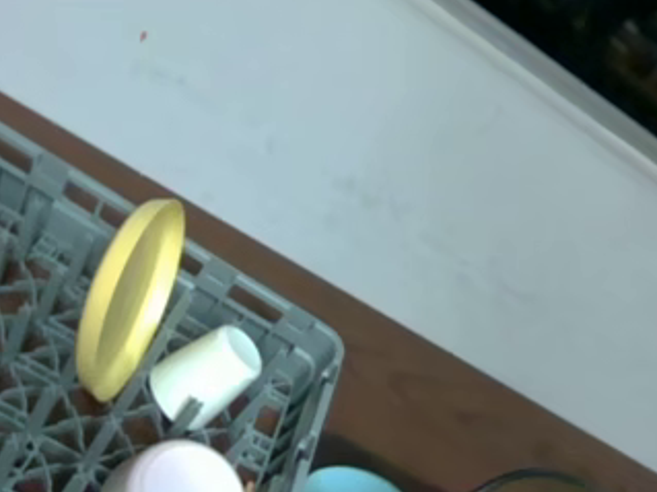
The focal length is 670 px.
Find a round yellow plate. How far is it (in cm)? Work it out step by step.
Position in the image: (141, 262)
Opposite edges: (93, 395), (162, 199)
Apparent size = √((162 − 93)² + (395 − 199)²) = 208 px
Physical size ≈ 17.1 cm
Distance = focal length × physical size / apparent size = 670 × 17.1 / 208 = 55.1 cm
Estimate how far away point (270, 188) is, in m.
0.827
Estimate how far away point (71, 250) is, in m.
0.692
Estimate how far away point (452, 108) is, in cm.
71.6
